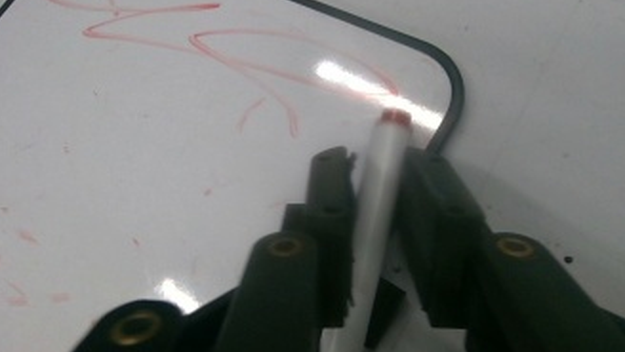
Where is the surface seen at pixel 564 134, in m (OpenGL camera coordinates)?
(0.068, 0.011, -0.106)

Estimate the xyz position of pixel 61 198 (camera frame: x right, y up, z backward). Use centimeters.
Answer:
(-8.7, -0.8, -15.0)

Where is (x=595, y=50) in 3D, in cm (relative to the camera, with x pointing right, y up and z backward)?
(8.0, 3.6, -11.0)

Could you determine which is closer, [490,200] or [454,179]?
[454,179]

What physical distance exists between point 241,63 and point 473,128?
8.0 cm

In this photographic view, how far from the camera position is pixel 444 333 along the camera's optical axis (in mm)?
102

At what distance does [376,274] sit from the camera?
0.09m

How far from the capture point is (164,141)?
14.4cm

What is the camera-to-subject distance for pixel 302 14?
5.58 inches

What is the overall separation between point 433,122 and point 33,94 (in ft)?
0.52

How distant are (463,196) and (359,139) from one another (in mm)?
49

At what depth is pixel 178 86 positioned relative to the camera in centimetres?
14.9

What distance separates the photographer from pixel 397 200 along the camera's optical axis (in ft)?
0.31

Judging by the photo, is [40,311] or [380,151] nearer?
[380,151]

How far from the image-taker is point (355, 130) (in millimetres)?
122

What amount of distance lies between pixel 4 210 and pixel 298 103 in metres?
0.12

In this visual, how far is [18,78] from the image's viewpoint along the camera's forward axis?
0.585 ft

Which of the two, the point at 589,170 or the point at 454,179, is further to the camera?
the point at 589,170

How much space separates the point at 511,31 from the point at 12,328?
0.18 m

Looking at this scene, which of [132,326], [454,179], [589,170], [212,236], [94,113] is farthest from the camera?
[94,113]

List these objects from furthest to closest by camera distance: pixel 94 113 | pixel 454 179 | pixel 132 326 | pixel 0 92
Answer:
1. pixel 0 92
2. pixel 94 113
3. pixel 454 179
4. pixel 132 326

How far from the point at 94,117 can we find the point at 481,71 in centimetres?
13.6

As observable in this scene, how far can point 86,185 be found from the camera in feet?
0.49
